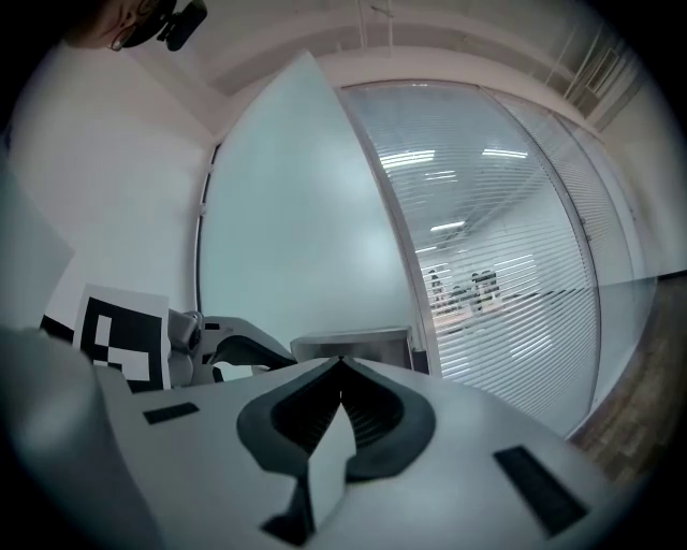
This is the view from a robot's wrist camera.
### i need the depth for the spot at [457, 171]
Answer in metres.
around 0.503 metres

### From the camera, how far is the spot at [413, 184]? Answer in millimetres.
around 523 millimetres

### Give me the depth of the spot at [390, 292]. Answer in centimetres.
around 49.0 centimetres

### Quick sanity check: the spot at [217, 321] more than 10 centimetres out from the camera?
yes

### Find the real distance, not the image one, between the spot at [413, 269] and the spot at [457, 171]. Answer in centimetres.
around 47.1 centimetres

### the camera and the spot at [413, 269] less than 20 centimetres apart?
no

